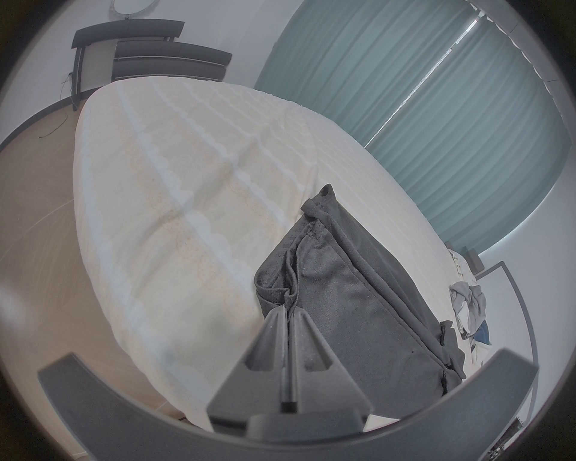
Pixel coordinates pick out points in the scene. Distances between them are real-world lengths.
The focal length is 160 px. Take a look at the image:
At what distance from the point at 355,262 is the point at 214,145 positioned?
23.0cm

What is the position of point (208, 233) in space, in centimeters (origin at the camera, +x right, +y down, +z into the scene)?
(-6.4, 0.2, 11.8)

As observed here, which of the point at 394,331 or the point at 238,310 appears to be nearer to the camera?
the point at 238,310

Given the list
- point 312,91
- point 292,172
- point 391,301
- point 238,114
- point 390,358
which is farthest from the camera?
point 312,91

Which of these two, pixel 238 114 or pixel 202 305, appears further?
pixel 238 114

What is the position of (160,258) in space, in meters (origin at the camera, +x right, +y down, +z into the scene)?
(-0.088, 0.019, 0.089)

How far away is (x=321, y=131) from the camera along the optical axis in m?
0.53

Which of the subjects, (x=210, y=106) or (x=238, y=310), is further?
(x=210, y=106)

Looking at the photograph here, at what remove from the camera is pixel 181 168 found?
13.3 cm

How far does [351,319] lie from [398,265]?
15.3 centimetres

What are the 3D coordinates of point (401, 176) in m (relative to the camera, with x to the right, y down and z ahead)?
(1.098, -0.528, 1.242)

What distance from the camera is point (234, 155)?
0.594ft

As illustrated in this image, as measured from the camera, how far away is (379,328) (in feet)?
0.46

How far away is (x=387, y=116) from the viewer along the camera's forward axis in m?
1.07

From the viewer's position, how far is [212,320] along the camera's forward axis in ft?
0.28

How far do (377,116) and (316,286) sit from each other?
5.565 feet

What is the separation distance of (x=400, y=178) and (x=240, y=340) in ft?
5.66

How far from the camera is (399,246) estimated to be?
1.003 ft

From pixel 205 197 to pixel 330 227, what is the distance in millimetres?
141

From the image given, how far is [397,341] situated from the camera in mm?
138

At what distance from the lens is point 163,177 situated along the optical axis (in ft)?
0.39

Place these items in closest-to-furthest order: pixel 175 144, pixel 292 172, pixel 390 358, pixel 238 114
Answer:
pixel 390 358 < pixel 175 144 < pixel 292 172 < pixel 238 114

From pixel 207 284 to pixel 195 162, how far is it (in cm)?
13.0
